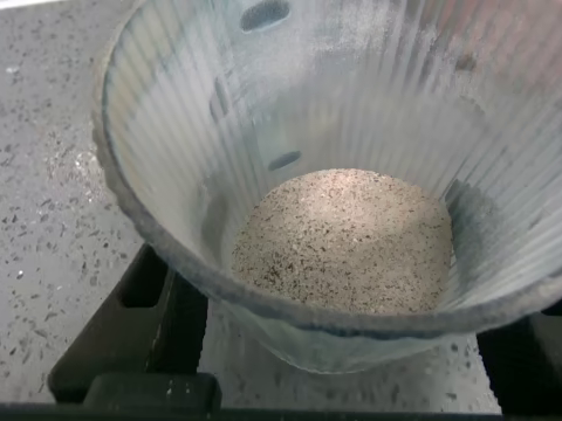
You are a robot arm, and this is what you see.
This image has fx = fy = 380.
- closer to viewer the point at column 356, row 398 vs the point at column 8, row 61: the point at column 356, row 398
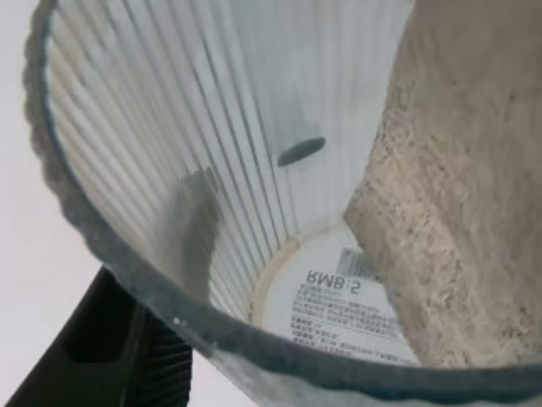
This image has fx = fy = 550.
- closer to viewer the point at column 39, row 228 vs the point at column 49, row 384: the point at column 49, row 384
